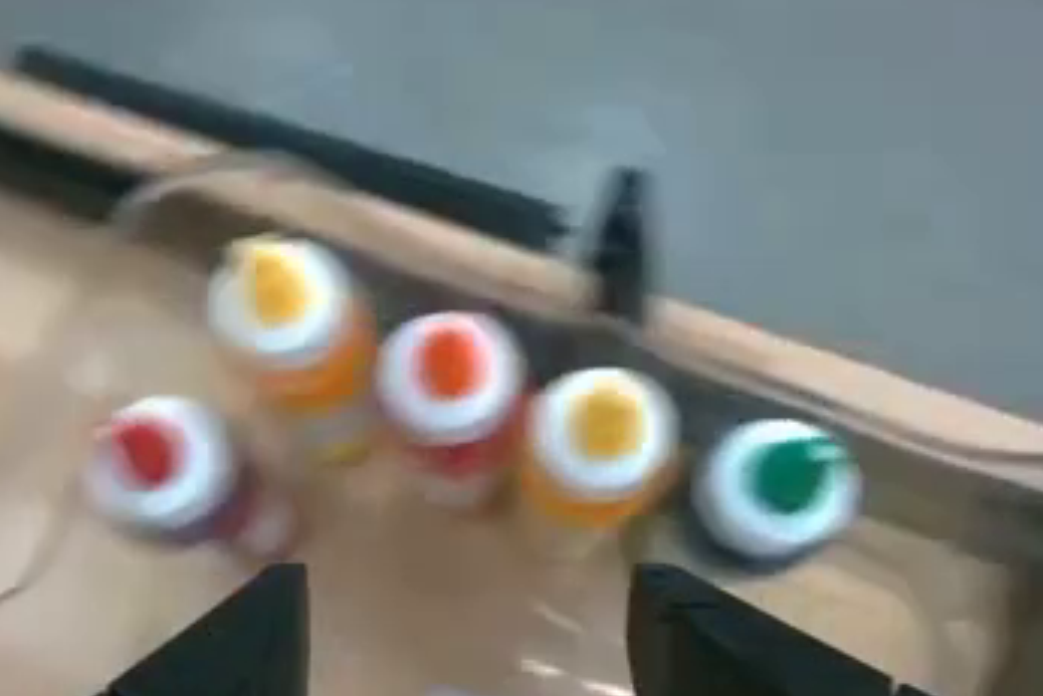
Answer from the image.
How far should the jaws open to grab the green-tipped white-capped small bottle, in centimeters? The green-tipped white-capped small bottle measures 3.2 cm across.
